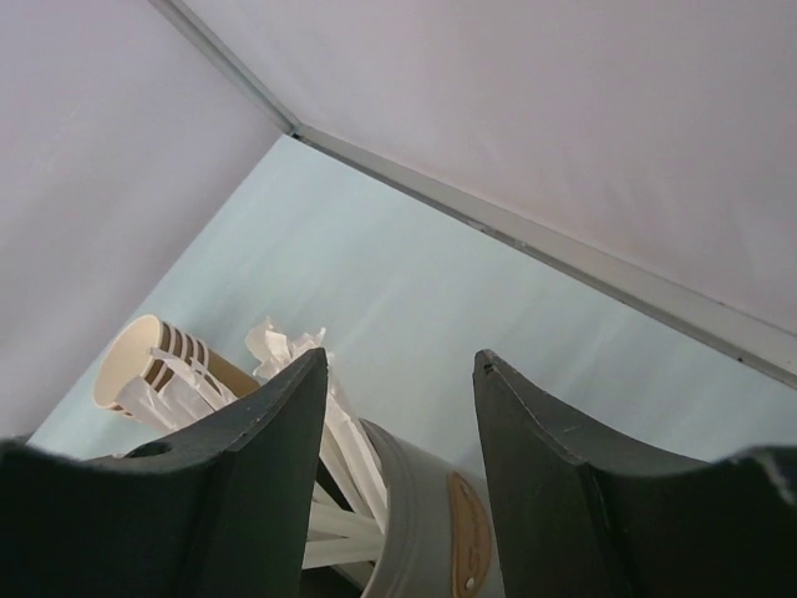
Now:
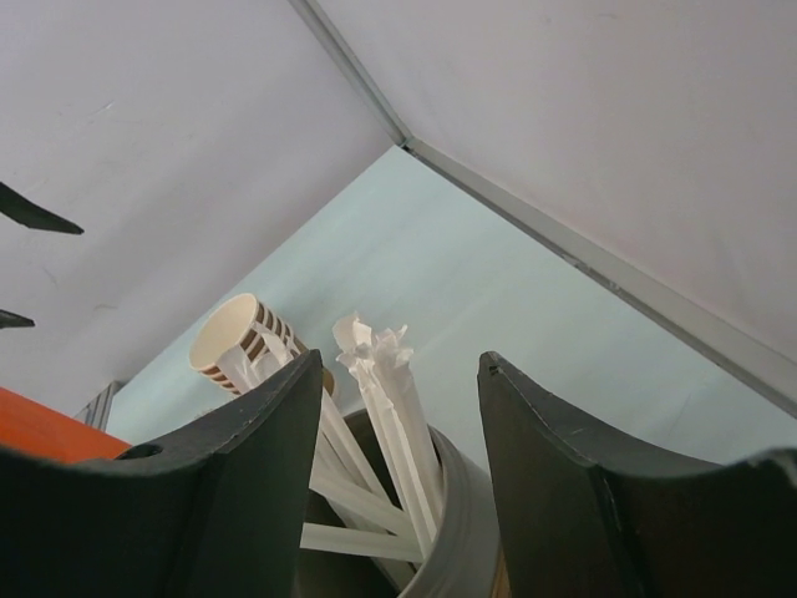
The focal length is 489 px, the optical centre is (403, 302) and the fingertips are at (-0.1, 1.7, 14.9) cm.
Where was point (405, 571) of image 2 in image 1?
[366, 569]
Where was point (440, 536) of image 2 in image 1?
[389, 530]
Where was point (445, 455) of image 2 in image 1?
[381, 447]
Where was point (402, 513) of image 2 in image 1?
[353, 515]
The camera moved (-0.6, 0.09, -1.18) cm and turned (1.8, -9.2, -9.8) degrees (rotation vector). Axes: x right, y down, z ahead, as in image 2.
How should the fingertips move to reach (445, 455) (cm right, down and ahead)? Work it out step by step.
Same point in image 1: (381, 447)
Lens distortion: small
Corrected for the turn = (381, 447) rotated by (-1.8, 9.2, 9.8) degrees = (433, 465)
Disparity in x = 433 − 445 = -12 px
Pixels from centre = 433 − 403 = 30 px
Depth = (focal length × move right − pixels from centre × move ahead) / disparity = (489 × (-0.6) − 30 × (-1.18)) / (-12) = (-293.4 − (-35.4)) / (-12) = -258 / (-12) = 21.5 cm
Right of the camera = (x − centre x) × depth / focal length = (445 − 403) × 21.5 / 489 = 1.8 cm
Down from the camera = (y − centre y) × depth / focal length = (455 − 302) × 21.5 / 489 = 6.7 cm
Offset = (right, down, depth) − fingertips = (1.8, 6.7, 21.5) − (-0.1, 1.7, 14.9) = (1.9, 5.0, 6.6) cm
Between the fingers? no
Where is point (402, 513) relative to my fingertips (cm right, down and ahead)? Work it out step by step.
Same point in image 1: (353, 515)
Lens distortion: small, but the shift is too small to rely on once the turn is undone
Depth by eye ≈ 26.8 cm
Right of the camera = (x − centre x) × depth / focal length = (402 − 403) × 26.8 / 489 = -0.1 cm
Down from the camera = (y − centre y) × depth / focal length = (513 − 302) × 26.8 / 489 = 11.6 cm
Offset = (right, down, depth) − fingertips = (-0.1, 11.6, 26.8) − (-0.1, 1.7, 14.9) = (0.0, 9.9, 11.9) cm
Between the fingers? no
